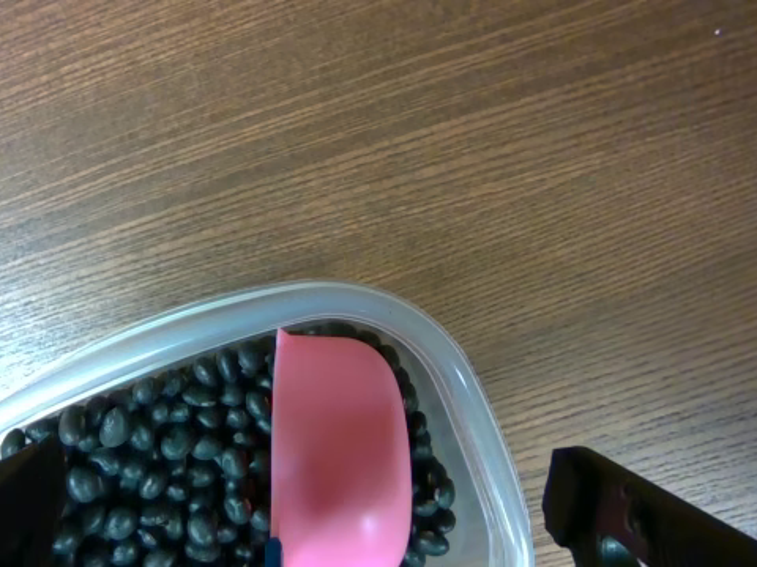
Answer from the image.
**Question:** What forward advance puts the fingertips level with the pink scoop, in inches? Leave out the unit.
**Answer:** 1.3

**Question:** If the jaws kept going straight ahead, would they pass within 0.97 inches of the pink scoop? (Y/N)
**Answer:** Y

